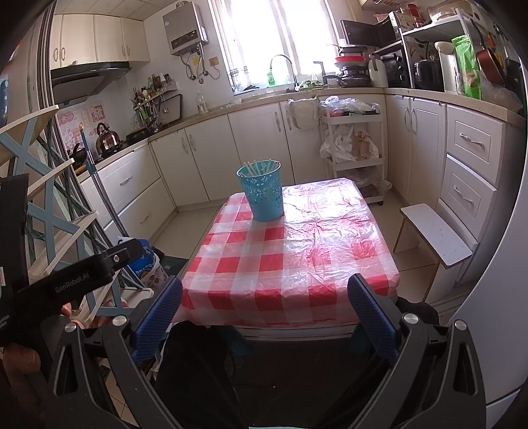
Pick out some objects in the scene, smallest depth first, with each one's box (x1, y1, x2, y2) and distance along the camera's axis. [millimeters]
red checkered tablecloth: [174, 179, 399, 327], 444 mm
blue plastic basket: [237, 160, 284, 222], 571 mm
red frying pan: [336, 54, 365, 63], 1052 mm
white towel: [288, 98, 319, 130], 1094 mm
white rolling cart: [320, 114, 387, 205], 1163 mm
silver kettle: [96, 122, 121, 157], 1230 mm

